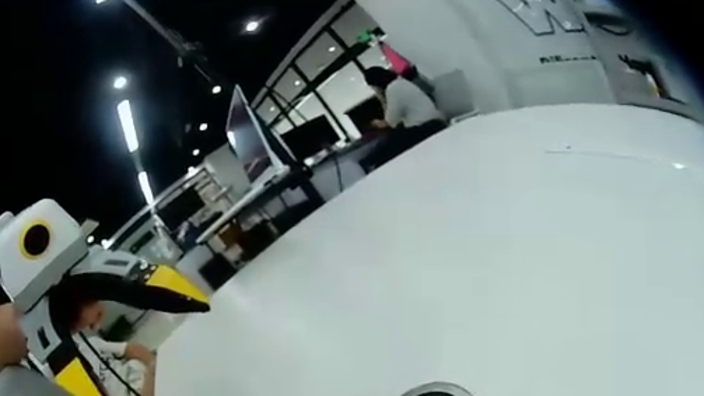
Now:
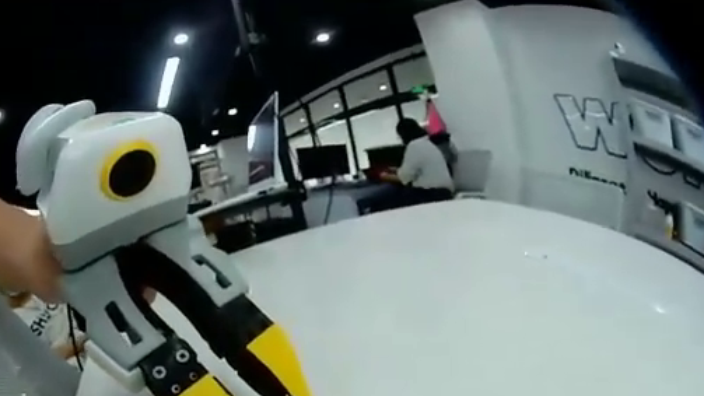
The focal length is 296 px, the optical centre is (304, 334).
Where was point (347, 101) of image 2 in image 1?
[306, 74]
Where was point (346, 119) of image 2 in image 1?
[313, 91]
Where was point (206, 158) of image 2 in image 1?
[199, 179]
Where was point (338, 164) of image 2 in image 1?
[325, 135]
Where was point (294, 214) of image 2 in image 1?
[307, 194]
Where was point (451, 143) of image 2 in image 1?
[421, 75]
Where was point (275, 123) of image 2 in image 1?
[251, 117]
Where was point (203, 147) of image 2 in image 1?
[191, 170]
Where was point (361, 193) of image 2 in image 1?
[361, 153]
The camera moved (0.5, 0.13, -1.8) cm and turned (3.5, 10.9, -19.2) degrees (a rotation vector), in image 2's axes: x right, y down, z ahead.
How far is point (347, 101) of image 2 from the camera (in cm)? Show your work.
In image 1: (306, 74)
Lens distortion: too large to triangulate
Depth: about 278.3 cm
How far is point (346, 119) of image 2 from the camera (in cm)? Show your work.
In image 1: (313, 91)
Lens distortion: too large to triangulate
Depth: about 295.0 cm
